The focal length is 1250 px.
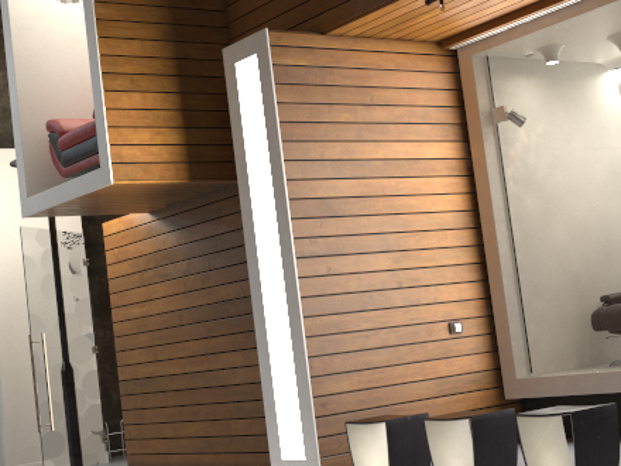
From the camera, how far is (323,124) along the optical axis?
8.74 metres

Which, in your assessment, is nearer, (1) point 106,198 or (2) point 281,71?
(2) point 281,71

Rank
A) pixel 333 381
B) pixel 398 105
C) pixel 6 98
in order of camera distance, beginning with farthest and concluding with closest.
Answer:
pixel 6 98, pixel 398 105, pixel 333 381

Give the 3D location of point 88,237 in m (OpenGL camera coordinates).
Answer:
(-2.42, -0.05, -13.66)

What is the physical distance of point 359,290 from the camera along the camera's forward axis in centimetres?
871

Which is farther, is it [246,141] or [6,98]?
[6,98]

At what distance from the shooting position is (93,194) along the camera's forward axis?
371 inches

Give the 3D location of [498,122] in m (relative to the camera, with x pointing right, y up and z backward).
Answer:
(1.43, 0.84, -9.44)

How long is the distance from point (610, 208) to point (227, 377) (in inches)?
133

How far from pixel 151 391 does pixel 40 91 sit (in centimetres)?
279

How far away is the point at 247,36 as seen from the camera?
9611 millimetres

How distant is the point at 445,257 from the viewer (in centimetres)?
923

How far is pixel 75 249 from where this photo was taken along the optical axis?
12.5 metres

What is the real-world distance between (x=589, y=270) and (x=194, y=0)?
376cm

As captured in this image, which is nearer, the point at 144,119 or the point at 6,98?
the point at 144,119

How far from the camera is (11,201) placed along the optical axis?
12.4m

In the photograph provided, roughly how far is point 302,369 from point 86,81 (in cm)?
369

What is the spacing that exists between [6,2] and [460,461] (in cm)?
559

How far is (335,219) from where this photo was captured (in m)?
8.68

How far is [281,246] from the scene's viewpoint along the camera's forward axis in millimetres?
8520

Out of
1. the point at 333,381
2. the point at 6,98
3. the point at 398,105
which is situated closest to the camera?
the point at 333,381

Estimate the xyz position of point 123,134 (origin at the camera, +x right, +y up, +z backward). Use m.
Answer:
(-1.37, 0.72, -9.14)

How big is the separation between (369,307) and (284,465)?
123 cm
